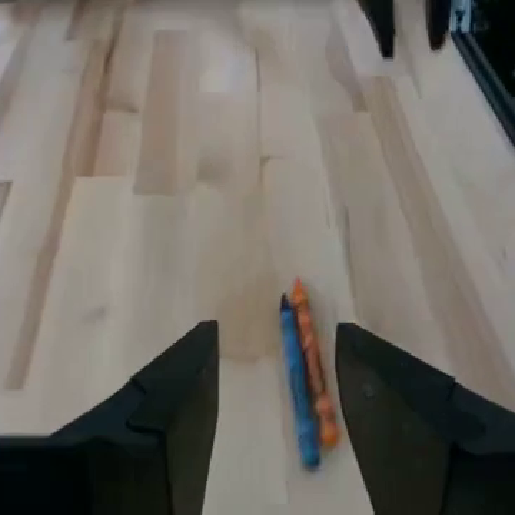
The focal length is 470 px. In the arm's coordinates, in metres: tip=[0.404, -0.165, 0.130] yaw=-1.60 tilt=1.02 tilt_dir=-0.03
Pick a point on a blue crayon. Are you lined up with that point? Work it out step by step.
Blue crayon: pixel (308, 437)
Spot straight below the gripper: (258, 479)
Gap right in the image ≈ 0.024 m
Gap up in the image ≈ 0.017 m
Image right, in the arm's axes = (cos(yaw), sin(yaw)) = (cos(-1.60), sin(-1.60)) = (-0.029, -1.000)
Image up, in the arm's axes = (-sin(yaw), cos(yaw)) = (1.000, -0.029)
Move = gap right * image right + gap up * image up = 0.024 * (-0.029, -1.000) + 0.017 * (1.000, -0.029) = (0.016, -0.024) m
Target = tip + move = (0.404, -0.165) + (0.016, -0.024) = (0.420, -0.189) m
Distance to move = sqrt(0.016^2 + (-0.024)^2) = 0.029 m
Lined up (within 0.02 m)? 0.029 >= 0.02, so no
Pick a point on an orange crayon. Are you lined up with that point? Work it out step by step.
Orange crayon: pixel (324, 406)
Spot straight below the gripper: (258, 479)
Gap right in the image ≈ 0.032 m
Gap up in the image ≈ 0.030 m
Image right, in the arm's axes = (cos(yaw), sin(yaw)) = (cos(-1.60), sin(-1.60)) = (-0.029, -1.000)
Image up, in the arm's axes = (-sin(yaw), cos(yaw)) = (1.000, -0.029)
Move = gap right * image right + gap up * image up = 0.032 * (-0.029, -1.000) + 0.030 * (1.000, -0.029) = (0.029, -0.033) m
Target = tip + move = (0.404, -0.165) + (0.029, -0.033) = (0.433, -0.198) m
Distance to move = sqrt(0.029^2 + (-0.033)^2) = 0.044 m
Lined up (within 0.02 m)? 0.044 >= 0.02, so no
